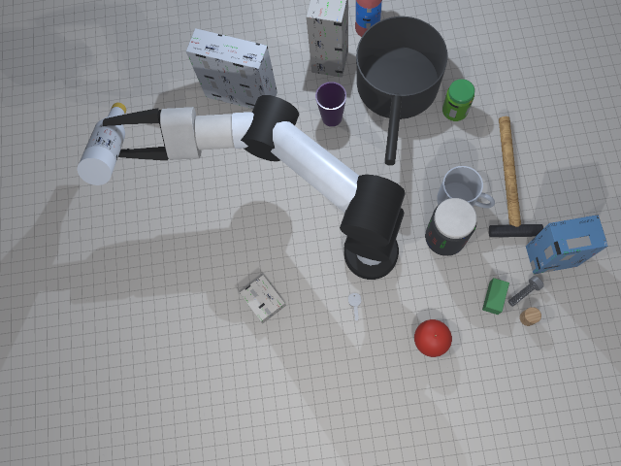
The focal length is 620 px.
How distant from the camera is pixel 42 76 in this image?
154.2 cm

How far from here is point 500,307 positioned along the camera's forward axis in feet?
4.187

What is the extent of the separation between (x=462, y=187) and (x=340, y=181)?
1.362 ft

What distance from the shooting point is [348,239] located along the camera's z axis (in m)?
1.161

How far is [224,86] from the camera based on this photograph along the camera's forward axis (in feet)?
4.641

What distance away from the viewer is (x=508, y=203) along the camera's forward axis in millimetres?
1360

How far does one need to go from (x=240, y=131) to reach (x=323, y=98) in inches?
11.92

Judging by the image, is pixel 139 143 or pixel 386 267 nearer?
pixel 386 267

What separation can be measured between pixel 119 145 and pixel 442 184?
65.6 cm

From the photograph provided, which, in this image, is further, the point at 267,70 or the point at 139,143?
the point at 139,143

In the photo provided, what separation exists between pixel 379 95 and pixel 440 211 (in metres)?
0.308

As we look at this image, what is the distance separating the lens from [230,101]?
1.479 metres

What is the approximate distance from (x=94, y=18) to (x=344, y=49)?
656 millimetres

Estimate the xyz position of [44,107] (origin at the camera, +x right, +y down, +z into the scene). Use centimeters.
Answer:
(-64.8, -30.6, 151.7)

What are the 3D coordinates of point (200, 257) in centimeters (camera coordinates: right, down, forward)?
(-24.5, 5.5, 138.5)

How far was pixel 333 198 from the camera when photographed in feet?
3.619

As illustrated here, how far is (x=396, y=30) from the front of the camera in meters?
1.444

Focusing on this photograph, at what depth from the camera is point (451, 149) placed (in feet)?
4.673

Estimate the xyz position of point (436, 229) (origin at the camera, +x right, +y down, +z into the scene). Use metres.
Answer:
(0.251, -0.007, 1.245)

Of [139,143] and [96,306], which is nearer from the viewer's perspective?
[96,306]

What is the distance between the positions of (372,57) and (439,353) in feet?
2.353
